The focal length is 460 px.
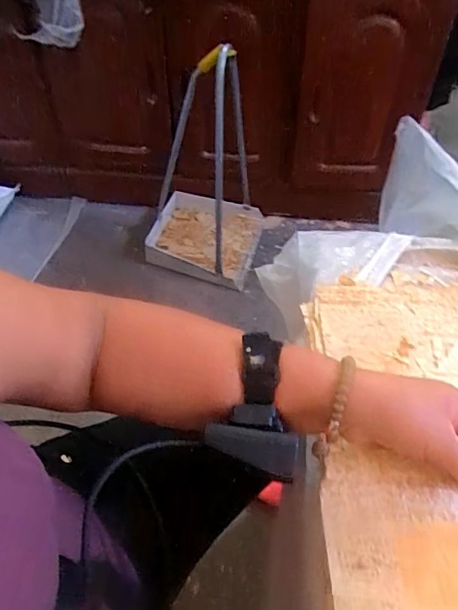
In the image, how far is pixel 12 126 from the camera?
1.25 metres

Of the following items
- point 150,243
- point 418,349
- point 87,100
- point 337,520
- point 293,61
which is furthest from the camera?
point 150,243

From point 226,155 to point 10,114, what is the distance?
1.912 feet

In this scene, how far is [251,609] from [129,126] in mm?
1124

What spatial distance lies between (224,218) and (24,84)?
2.087 feet

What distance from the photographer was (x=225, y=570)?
0.79 meters

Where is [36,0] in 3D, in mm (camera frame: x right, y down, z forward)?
(-353, -557, 849)

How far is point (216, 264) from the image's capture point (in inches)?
46.86

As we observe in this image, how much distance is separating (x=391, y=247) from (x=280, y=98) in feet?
1.85

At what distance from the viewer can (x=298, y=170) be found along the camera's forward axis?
1.26 meters

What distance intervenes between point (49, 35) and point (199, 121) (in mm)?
396

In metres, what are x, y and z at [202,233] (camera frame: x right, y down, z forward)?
(-0.082, -0.221, 1.409)

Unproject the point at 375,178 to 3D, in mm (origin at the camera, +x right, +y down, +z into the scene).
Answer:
(399, -346, 1256)

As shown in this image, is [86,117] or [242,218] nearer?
[86,117]

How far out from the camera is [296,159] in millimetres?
1210

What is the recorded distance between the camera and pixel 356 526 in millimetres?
332

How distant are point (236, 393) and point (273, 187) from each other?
1.08m

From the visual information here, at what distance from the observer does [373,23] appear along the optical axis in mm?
892

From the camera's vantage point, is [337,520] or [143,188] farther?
[143,188]

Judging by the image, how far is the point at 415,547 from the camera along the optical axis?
19.4 cm

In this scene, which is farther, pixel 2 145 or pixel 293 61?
pixel 2 145

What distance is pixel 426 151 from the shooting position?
2.291ft

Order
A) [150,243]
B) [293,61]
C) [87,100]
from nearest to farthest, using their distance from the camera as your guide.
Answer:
[293,61] < [87,100] < [150,243]
